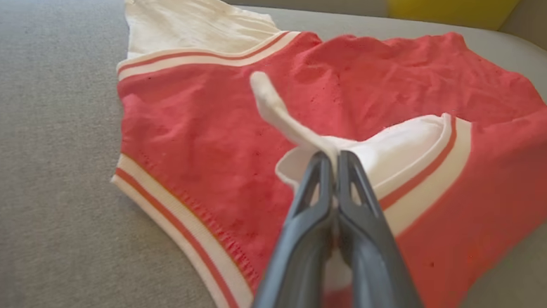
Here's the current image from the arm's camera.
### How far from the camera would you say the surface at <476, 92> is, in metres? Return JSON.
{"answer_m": 0.324}

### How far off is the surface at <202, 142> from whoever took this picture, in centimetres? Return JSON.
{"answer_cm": 19.7}

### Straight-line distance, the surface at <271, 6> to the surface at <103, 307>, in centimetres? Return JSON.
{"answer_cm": 51.3}

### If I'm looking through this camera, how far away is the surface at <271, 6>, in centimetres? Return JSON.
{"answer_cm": 55.7}

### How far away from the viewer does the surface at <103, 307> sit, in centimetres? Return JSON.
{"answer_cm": 14.5}

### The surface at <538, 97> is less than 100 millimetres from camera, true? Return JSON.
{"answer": false}

